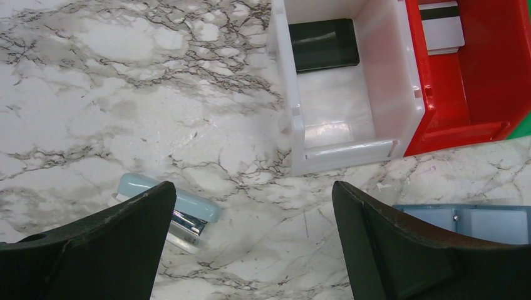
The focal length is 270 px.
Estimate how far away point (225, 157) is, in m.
0.299
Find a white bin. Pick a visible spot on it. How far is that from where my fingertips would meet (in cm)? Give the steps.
Where the fingertips would meet: at (254, 187), depth ~ 14.9 cm
White bin: at (352, 115), depth ~ 31.2 cm
Forward = object depth - fingertip depth = 31.2 - 14.9 = 16.3 cm
Right of the fingertips ~ 10.5 cm
Down from the fingertips ~ -6.2 cm
Straight-line distance = sqrt(forward**2 + right**2 + down**2) = sqrt(16.3**2 + 10.5**2 + (-6.2)**2) = 20.4 cm
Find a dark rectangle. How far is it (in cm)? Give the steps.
Position in the image: (323, 39)
Edge pixels: (320, 21), (327, 68)
Size in the image = sqrt((327 - 320)**2 + (68 - 21)**2) = 48 px
Real size ~ 5.5 cm
Distance from the camera = focal length * real size / size in the image = 270 * 5.5 / 48 = 30.9 cm
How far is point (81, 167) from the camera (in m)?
0.285
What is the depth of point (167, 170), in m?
0.293
